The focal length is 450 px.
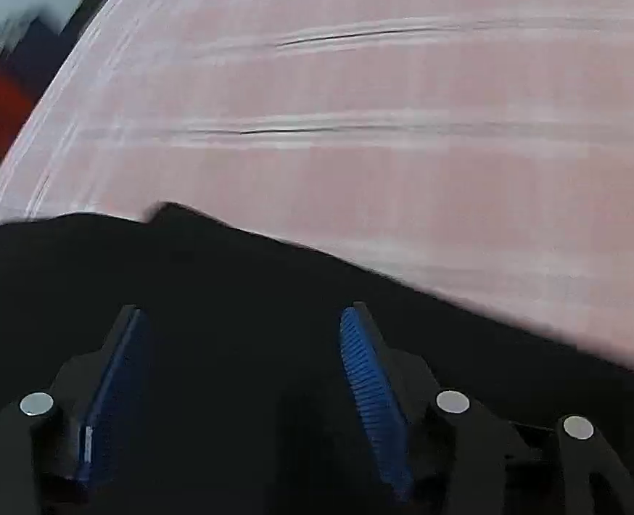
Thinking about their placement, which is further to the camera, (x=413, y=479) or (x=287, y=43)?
(x=287, y=43)

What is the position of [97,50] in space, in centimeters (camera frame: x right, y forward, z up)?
(-26.0, 45.2, 24.8)

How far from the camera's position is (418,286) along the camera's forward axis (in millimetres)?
218

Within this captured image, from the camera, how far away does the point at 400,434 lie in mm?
81

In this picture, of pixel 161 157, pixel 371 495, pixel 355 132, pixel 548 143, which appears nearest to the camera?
pixel 371 495

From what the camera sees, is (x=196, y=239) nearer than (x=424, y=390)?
No

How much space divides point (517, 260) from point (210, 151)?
0.214 m

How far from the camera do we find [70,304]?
0.863ft

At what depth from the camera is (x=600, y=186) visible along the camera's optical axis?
200 mm

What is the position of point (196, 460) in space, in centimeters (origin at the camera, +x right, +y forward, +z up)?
(-5.6, 20.3, -10.4)

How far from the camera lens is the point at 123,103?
0.376 metres

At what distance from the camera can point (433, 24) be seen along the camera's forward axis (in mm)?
280

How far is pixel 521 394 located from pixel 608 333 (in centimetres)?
5.5

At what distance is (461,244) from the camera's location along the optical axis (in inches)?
8.58

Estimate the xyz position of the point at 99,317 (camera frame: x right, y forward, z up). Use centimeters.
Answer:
(-13.2, 25.2, -4.0)

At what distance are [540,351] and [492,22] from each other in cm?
21.8

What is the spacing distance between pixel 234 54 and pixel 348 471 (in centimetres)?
31.9

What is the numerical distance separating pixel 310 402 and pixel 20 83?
1593 millimetres

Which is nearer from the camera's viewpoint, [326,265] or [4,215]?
[326,265]

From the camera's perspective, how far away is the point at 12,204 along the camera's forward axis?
1.253 feet

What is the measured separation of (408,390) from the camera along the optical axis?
0.295ft

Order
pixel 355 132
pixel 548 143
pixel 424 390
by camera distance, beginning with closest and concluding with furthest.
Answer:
pixel 424 390 < pixel 548 143 < pixel 355 132
